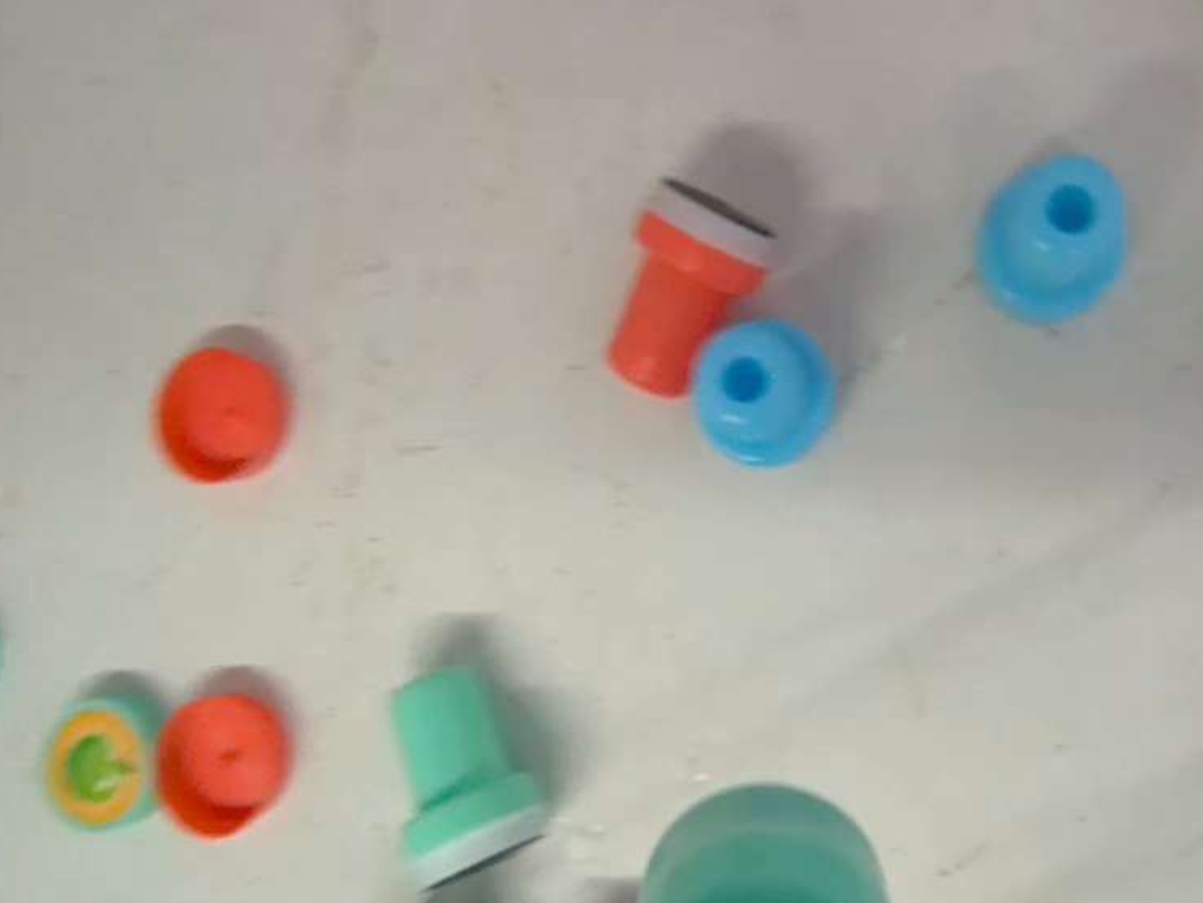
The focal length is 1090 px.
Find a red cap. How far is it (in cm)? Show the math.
Position in the image: (223, 396)
Edge pixels: (157, 414), (288, 414)
Apparent span = 288 - 157 = 131 px
Actual span ~ 2.9 cm
Distance from the camera = focal length * actual span / apparent span = 1090 * 2.9 / 131 = 24.1 cm
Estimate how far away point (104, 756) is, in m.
0.226
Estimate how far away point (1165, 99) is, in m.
0.208
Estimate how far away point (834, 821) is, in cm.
10.8
